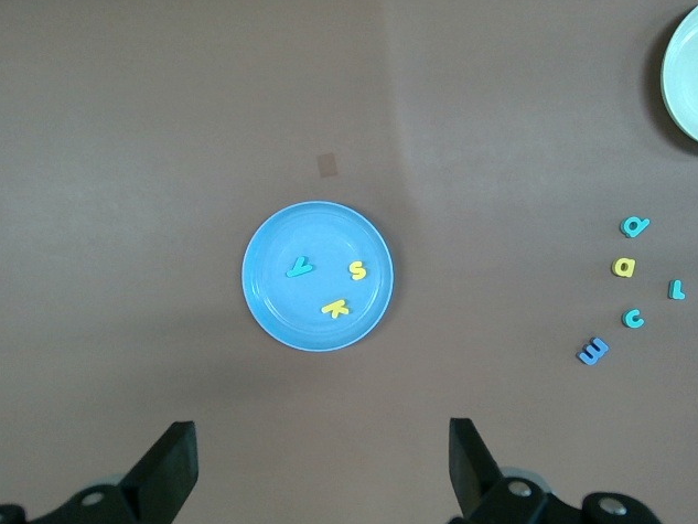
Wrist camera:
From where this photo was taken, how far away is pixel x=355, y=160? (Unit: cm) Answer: About 56.7 centimeters.
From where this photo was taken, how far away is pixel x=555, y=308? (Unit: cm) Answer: About 57.6 centimeters.
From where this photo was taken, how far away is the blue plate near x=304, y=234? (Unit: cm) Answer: About 57.2 centimeters.
